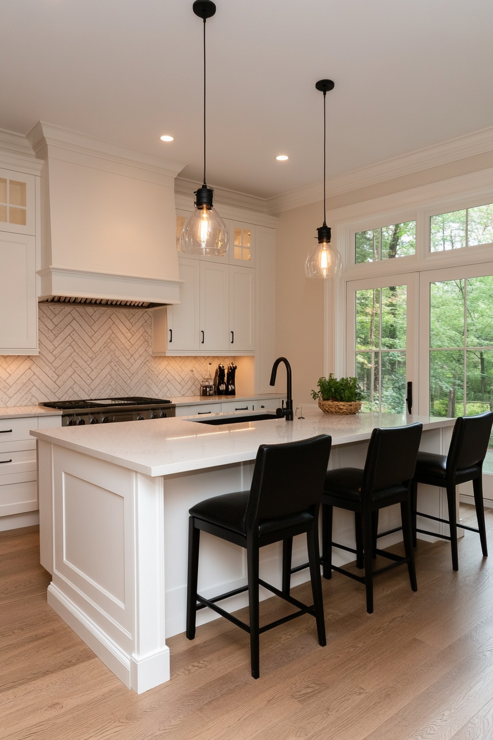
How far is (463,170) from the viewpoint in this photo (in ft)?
13.1

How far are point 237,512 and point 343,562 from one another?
1284mm

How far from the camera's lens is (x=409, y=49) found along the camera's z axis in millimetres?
2801

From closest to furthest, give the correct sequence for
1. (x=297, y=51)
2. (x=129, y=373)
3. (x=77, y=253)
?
(x=297, y=51) < (x=77, y=253) < (x=129, y=373)

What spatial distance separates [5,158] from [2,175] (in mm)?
126

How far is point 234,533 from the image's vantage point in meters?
2.00

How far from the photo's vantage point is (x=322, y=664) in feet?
6.64

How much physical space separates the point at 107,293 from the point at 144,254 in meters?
0.52

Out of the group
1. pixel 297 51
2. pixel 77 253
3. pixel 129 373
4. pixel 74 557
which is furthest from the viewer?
pixel 129 373

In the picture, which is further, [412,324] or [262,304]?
[262,304]

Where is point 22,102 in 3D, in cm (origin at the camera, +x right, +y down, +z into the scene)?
(-146, -174, 335)

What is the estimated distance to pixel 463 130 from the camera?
3.79 metres

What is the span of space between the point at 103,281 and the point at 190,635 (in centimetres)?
273

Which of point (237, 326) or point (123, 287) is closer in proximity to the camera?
point (123, 287)

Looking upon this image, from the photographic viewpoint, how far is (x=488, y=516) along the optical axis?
382 centimetres

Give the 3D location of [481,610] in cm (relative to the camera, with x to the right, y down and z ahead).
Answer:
(112, 114, 244)

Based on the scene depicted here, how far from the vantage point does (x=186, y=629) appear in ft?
7.36

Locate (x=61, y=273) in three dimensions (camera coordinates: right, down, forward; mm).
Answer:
(-1371, -715, 3805)

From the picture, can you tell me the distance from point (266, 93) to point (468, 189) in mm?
1754

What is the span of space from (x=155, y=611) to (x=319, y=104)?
315 centimetres

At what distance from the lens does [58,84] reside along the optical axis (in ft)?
10.3

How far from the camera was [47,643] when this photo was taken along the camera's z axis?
2.18 meters

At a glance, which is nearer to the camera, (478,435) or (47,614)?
(47,614)
